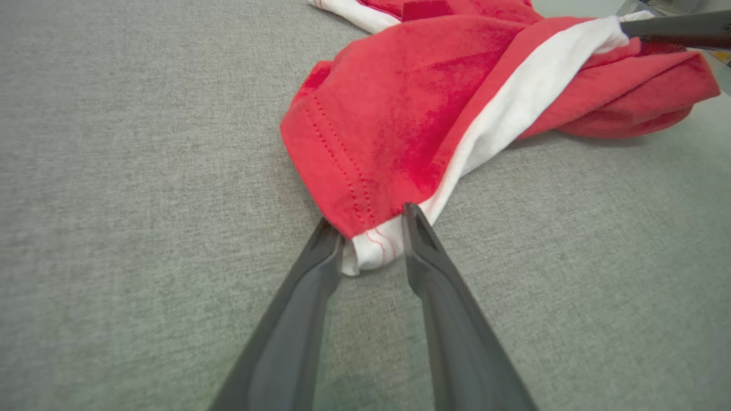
Tell me: the spot at pixel (598, 242) or the spot at pixel (610, 172), which is nearer the camera? Format: JSON
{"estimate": "spot at pixel (598, 242)"}
Tell me: the spot at pixel (672, 96) or the spot at pixel (571, 302), which is nearer the camera? Format: JSON
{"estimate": "spot at pixel (571, 302)"}
Tell me: the garment seen at (399, 102) or the spot at pixel (164, 338), which is nearer the camera? Format: JSON
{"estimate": "spot at pixel (164, 338)"}
Calculate the distance from the garment seen at (399, 102) to the spot at pixel (610, 172). (Unit: centimeters) Format: JSON
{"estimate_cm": 13.9}
Where along the depth axis is the spot at pixel (464, 199), counting from the camera in centimeters? Format: JSON
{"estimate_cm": 12.3}
Please estimate how far the spot at pixel (164, 338) lies from the spot at pixel (464, 199). (Unit: centimeters) Format: JSON
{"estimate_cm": 11.8}
What is the true 3D distance from the spot at pixel (598, 242) to the spot at pixel (571, 302) in centimeters? Format: JSON
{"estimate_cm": 3.9}
Distance from the spot at pixel (672, 96) to the spot at pixel (247, 119) in centimeters? Format: JSON
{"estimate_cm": 22.3}
